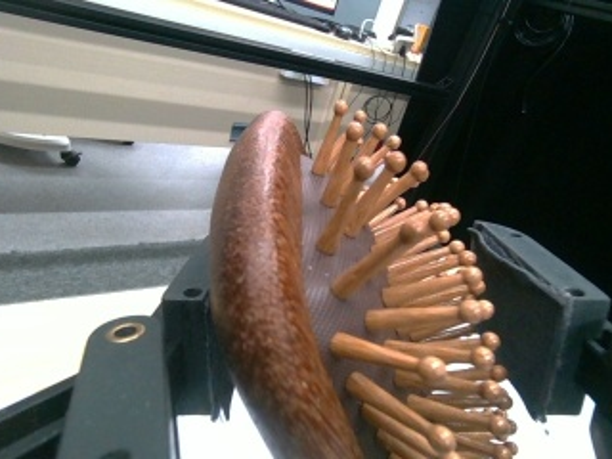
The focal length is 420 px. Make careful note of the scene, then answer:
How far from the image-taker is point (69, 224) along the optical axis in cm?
131.8

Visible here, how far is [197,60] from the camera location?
3.840 ft

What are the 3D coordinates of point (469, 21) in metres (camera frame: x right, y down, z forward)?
(0.475, -0.603, 1.180)

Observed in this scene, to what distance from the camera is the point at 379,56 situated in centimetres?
142.7

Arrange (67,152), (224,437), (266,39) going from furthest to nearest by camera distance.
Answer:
(67,152) → (266,39) → (224,437)

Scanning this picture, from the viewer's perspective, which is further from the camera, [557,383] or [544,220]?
[544,220]

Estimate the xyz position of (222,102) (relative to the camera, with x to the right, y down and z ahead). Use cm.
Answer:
(-25.6, -39.3, 128.4)

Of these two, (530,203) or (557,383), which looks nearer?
(557,383)

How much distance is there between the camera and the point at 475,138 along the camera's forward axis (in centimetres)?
135.2

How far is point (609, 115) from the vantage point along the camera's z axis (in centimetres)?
110.3

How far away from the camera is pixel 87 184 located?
153.4 cm

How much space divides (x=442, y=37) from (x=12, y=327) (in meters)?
1.25

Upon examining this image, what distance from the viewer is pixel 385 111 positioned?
159.5cm

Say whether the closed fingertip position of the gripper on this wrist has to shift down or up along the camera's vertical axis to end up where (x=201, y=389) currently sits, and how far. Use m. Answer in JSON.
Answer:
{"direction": "down", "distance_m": 0.025}

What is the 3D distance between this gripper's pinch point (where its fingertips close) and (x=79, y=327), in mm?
262

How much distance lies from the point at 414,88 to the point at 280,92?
425mm

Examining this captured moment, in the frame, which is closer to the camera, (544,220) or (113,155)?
(544,220)

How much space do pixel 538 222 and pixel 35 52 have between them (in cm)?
146.9

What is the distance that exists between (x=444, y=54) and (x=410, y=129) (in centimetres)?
24.2

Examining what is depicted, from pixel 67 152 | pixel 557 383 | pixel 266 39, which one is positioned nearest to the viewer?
pixel 557 383

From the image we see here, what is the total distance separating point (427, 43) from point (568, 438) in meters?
1.13

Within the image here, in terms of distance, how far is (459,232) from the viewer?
4.922 ft

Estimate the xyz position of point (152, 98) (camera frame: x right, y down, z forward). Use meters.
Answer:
(-0.437, -0.373, 1.185)

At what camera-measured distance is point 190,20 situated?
107.9cm

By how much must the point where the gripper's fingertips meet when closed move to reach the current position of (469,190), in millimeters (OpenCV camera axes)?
(576, -148, 1362)

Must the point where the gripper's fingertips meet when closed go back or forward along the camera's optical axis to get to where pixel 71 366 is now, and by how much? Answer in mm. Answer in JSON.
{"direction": "forward", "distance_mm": 156}

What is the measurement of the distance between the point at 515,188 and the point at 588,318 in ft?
4.66
